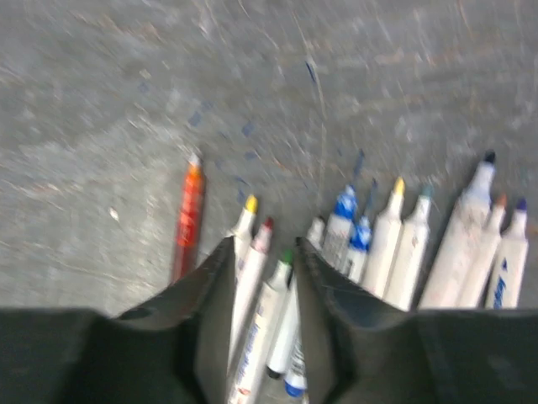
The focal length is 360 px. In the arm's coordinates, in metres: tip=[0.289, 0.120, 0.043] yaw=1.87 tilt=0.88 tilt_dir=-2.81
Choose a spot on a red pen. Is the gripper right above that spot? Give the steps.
Red pen: pixel (188, 219)
Spot straight below the gripper: (269, 236)
Error right in the picture ~ -0.041 m
Error up in the picture ~ 0.009 m
Picture right, in the arm's axes = (cos(yaw), sin(yaw)) = (cos(1.87), sin(1.87)) = (-0.295, 0.956)
Picture up, in the arm's axes = (-sin(yaw), cos(yaw)) = (-0.956, -0.295)
Move = error right * picture right + error up * picture up = -0.041 * (-0.295, 0.956) + 0.009 * (-0.956, -0.295) = (0.003, -0.042) m
Target = tip + move = (0.289, 0.120) + (0.003, -0.042) = (0.292, 0.078) m
Length of the move = sqrt(0.003**2 + (-0.042)**2) = 0.042 m
Lined up (within 0.02 m)? 0.042 >= 0.02, so no
